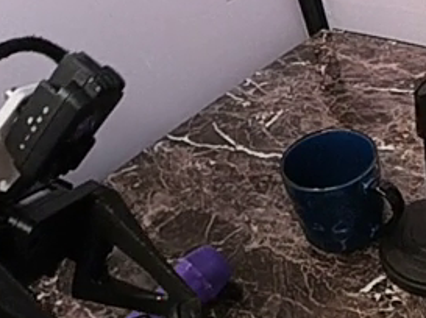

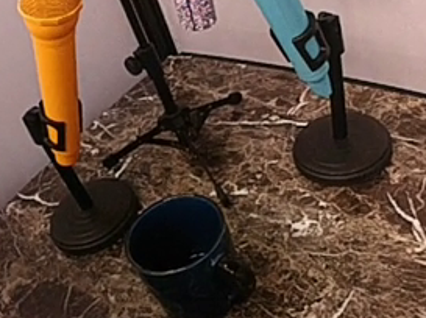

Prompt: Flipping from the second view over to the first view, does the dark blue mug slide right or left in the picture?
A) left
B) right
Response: B)

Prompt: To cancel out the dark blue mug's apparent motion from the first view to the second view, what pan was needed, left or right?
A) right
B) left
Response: B)

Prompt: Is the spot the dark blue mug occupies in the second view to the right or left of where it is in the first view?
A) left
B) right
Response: A)

